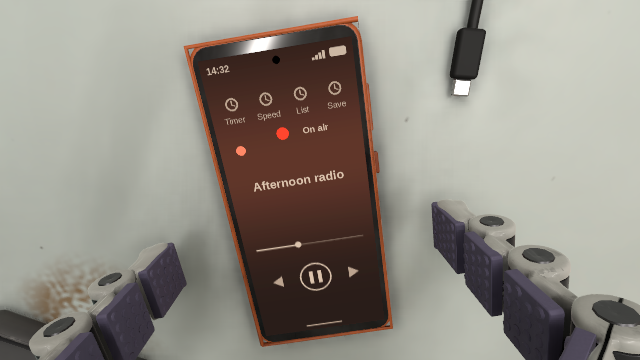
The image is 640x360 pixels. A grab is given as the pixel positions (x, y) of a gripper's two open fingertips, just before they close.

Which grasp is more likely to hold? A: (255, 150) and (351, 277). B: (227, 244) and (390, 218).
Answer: B

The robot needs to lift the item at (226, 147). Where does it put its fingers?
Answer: [[220, 212], [389, 187]]

